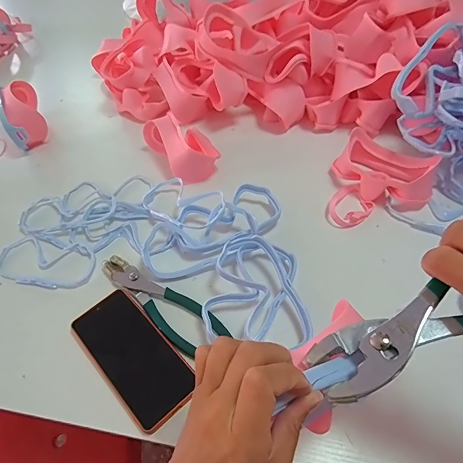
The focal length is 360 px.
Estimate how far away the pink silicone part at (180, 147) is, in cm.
57.8
